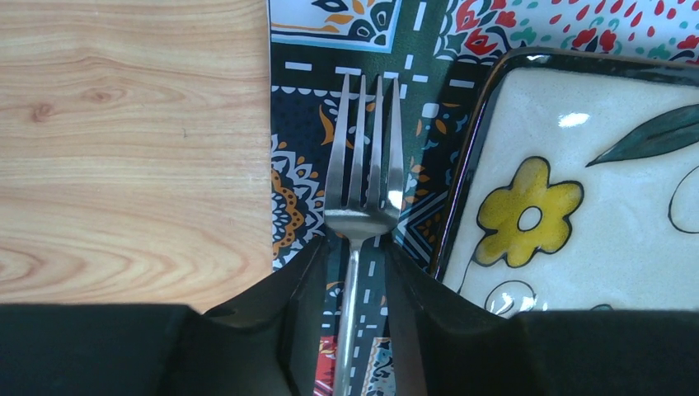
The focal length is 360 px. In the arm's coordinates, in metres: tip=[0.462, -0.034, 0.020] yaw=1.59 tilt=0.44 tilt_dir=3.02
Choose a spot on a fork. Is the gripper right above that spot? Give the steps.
Fork: pixel (360, 220)
Where the gripper would land: (354, 245)
Error right in the image ≈ 0.002 m
Error up in the image ≈ 0.016 m
Image right, in the arm's axes = (cos(yaw), sin(yaw)) = (cos(1.59), sin(1.59)) = (-0.019, 1.000)
Image up, in the arm's axes = (-sin(yaw), cos(yaw)) = (-1.000, -0.019)
Move = error right × image right + error up × image up = 0.002 × (-0.019, 1.000) + 0.016 × (-1.000, -0.019) = (-0.016, 0.002) m
Goal = tip + move = (0.462, -0.034) + (-0.016, 0.002) = (0.446, -0.032) m
Length of the move = √((-0.016)² + 0.002²) = 0.016 m
Lined up (within 0.02 m)? 0.016 < 0.02, so yes
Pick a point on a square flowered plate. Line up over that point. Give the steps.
Square flowered plate: pixel (571, 233)
Where the gripper would land: (354, 245)
Error right in the image ≈ 0.088 m
Error up in the image ≈ 0.008 m
Image right, in the arm's axes = (cos(yaw), sin(yaw)) = (cos(1.59), sin(1.59)) = (-0.019, 1.000)
Image up, in the arm's axes = (-sin(yaw), cos(yaw)) = (-1.000, -0.019)
Move = error right × image right + error up × image up = 0.088 × (-0.019, 1.000) + 0.008 × (-1.000, -0.019) = (-0.010, 0.088) m
Goal = tip + move = (0.462, -0.034) + (-0.010, 0.088) = (0.452, 0.054) m
Length of the move = √((-0.010)² + 0.088²) = 0.089 m
Lined up before the move (within 0.02 m)? 0.089 ≥ 0.02, so no
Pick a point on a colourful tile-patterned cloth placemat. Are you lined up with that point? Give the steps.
Colourful tile-patterned cloth placemat: pixel (435, 41)
Where the gripper would land: (354, 245)
Error right in the image ≈ 0.025 m
Error up in the image ≈ 0.079 m
Image right, in the arm's axes = (cos(yaw), sin(yaw)) = (cos(1.59), sin(1.59)) = (-0.019, 1.000)
Image up, in the arm's axes = (-sin(yaw), cos(yaw)) = (-1.000, -0.019)
Move = error right × image right + error up × image up = 0.025 × (-0.019, 1.000) + 0.079 × (-1.000, -0.019) = (-0.079, 0.023) m
Goal = tip + move = (0.462, -0.034) + (-0.079, 0.023) = (0.383, -0.011) m
Length of the move = √((-0.079)² + 0.023²) = 0.082 m
Lined up (within 0.02 m)? 0.082 ≥ 0.02, so no
